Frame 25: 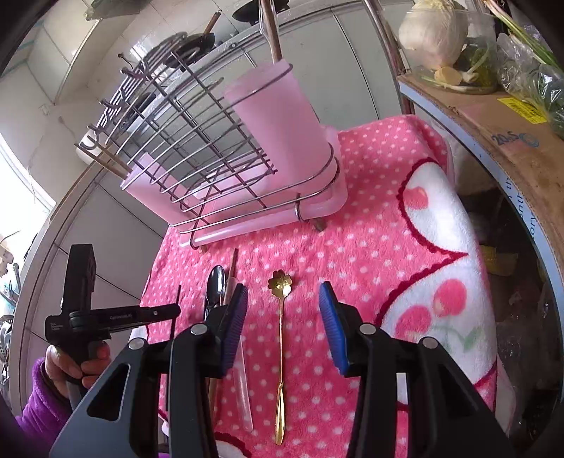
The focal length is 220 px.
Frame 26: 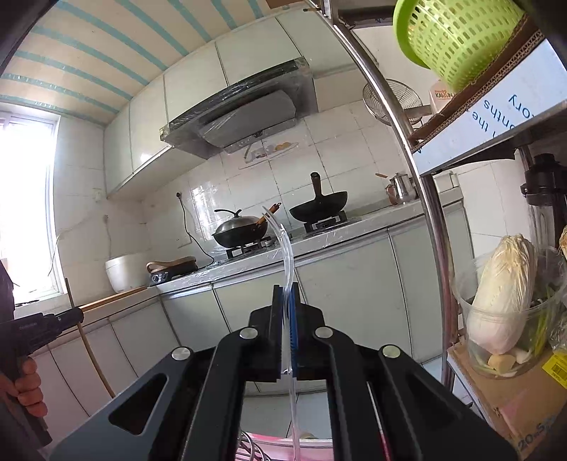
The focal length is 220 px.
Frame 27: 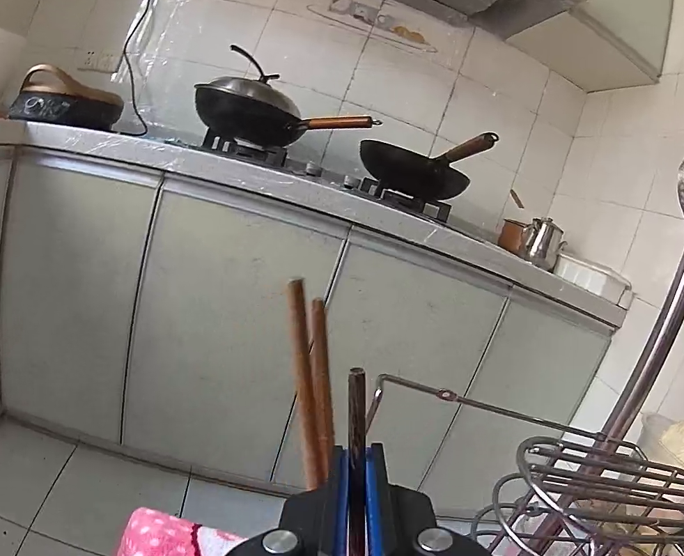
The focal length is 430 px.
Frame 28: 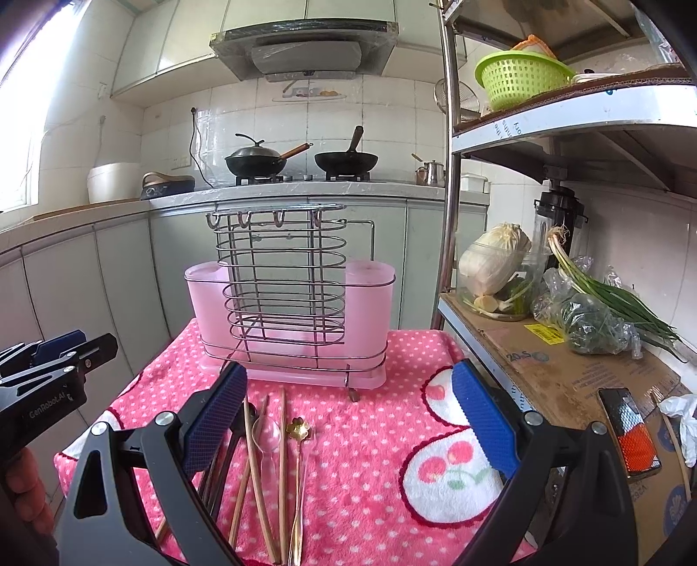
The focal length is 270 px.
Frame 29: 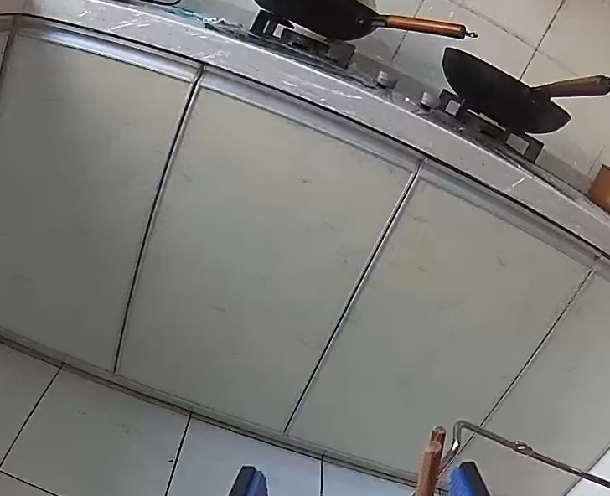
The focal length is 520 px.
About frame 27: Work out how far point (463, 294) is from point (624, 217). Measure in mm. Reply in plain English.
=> The distance of point (463, 294) from point (624, 217) is about 646 millimeters.
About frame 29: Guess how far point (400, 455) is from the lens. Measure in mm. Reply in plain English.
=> As far as I can tell, point (400, 455) is 1106 millimeters from the camera.
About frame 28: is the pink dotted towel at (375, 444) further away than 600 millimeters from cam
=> no
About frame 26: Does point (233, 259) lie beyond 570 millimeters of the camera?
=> yes
